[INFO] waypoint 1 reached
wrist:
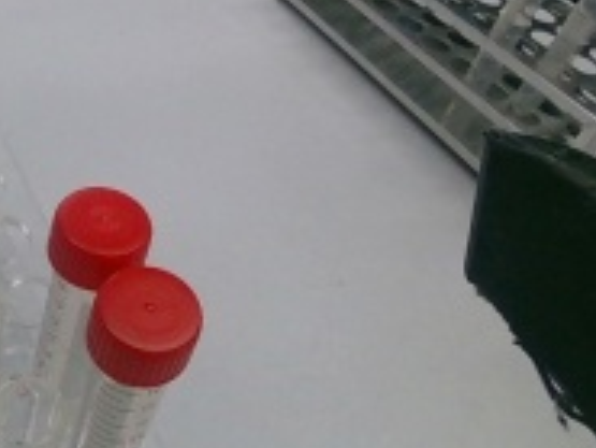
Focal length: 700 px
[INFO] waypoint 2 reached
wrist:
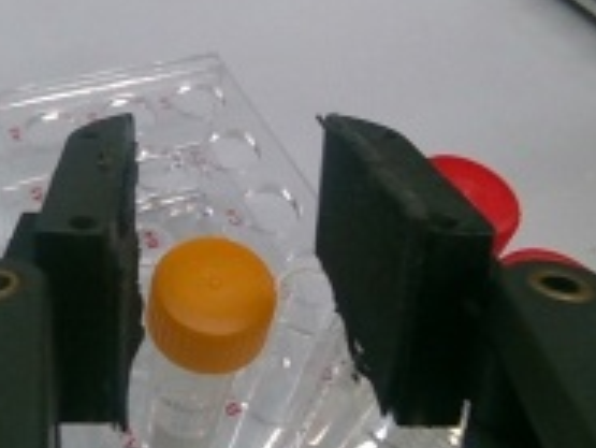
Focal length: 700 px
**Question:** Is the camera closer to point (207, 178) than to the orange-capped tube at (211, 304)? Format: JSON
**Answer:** {"value": false}

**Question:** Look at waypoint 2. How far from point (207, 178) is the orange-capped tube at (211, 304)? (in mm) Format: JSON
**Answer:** {"value_mm": 109}

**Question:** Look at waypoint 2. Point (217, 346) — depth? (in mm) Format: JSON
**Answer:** {"value_mm": 97}

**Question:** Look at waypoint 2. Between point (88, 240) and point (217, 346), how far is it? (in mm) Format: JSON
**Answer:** {"value_mm": 29}

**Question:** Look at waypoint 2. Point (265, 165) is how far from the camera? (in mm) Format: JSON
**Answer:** {"value_mm": 212}

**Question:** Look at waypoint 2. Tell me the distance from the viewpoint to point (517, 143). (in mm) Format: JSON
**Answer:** {"value_mm": 352}

